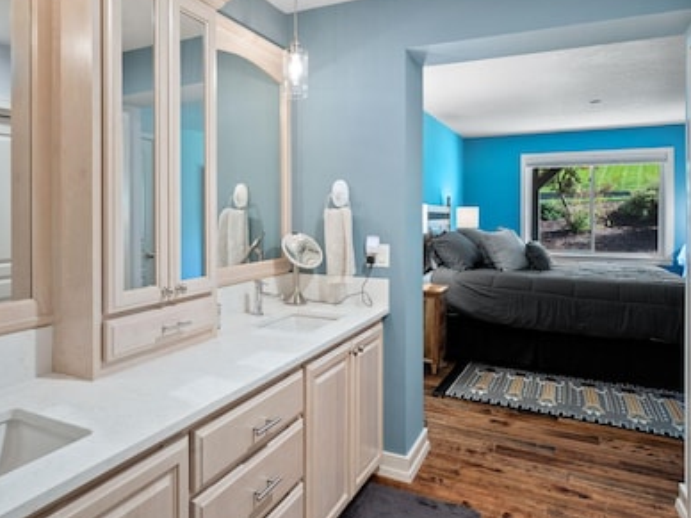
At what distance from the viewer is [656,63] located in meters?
4.38

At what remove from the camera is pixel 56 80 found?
139 centimetres

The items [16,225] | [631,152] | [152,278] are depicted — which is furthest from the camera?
[631,152]

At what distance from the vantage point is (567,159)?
7814 mm

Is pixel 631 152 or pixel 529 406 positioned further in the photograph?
pixel 631 152

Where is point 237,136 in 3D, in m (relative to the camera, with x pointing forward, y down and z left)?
(2.41, -0.58, 0.52)

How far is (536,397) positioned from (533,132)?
489 cm

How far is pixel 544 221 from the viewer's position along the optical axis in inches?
319

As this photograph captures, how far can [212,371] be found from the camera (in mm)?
1568

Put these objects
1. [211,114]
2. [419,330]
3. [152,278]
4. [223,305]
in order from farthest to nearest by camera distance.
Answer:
1. [419,330]
2. [223,305]
3. [211,114]
4. [152,278]

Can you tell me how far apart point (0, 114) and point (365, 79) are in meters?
1.77

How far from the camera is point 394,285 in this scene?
8.87ft

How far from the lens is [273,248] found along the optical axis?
2.73 metres

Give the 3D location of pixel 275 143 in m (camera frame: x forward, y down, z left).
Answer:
(2.68, -0.61, 0.37)

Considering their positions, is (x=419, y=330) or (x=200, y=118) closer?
(x=200, y=118)

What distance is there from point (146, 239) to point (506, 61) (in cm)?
348

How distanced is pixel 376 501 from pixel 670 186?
263 inches

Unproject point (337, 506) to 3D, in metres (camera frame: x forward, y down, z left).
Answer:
(2.21, 0.97, 0.05)

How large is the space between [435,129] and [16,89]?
18.9 ft

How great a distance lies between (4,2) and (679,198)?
8192mm

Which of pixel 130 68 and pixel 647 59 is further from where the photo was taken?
pixel 647 59

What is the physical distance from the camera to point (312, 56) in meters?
2.71

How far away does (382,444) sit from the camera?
271cm
